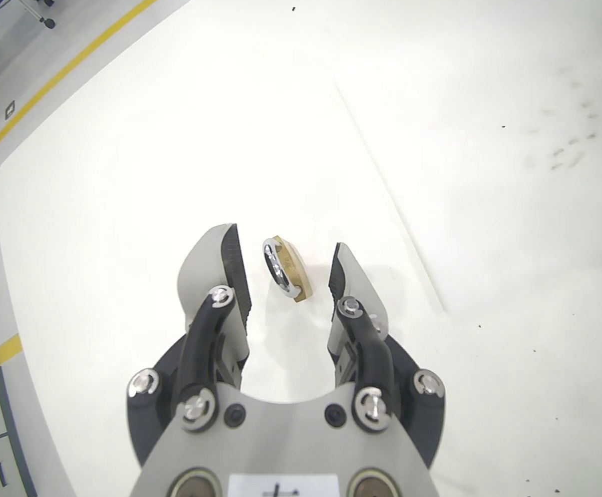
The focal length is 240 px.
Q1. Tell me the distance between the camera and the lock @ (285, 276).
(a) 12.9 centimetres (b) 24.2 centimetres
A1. (a)

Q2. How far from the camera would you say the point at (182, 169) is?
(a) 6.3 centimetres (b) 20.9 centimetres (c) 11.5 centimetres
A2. (b)

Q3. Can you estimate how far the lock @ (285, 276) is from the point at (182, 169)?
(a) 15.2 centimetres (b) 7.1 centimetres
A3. (a)

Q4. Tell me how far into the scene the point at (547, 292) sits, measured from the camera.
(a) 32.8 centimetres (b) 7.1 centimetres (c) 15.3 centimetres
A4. (c)

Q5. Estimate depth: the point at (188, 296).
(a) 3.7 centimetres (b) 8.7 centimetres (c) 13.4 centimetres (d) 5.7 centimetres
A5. (b)

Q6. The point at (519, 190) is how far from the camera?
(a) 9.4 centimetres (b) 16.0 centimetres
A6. (b)

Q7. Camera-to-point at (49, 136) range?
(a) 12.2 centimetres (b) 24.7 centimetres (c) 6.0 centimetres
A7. (b)

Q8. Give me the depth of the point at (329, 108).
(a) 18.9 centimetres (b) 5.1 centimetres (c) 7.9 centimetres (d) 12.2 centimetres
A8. (a)

